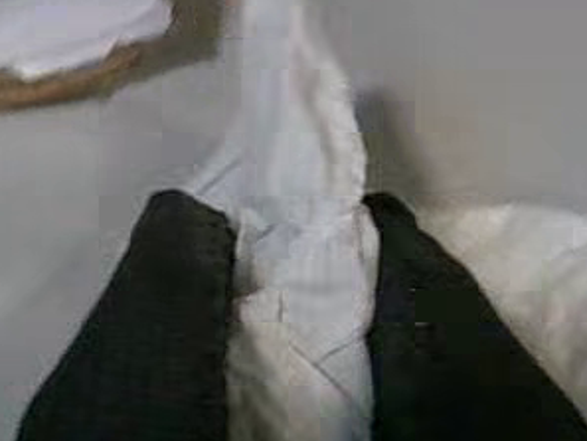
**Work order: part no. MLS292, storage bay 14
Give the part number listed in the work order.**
MLS292

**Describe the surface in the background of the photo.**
A plain, light grey surface

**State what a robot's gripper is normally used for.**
It is used to grasp, hold and move objects.

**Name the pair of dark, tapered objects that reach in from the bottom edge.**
Gripper fingers

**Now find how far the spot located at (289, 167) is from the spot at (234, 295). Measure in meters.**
0.017 m

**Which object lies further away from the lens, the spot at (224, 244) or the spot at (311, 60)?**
The spot at (311, 60)

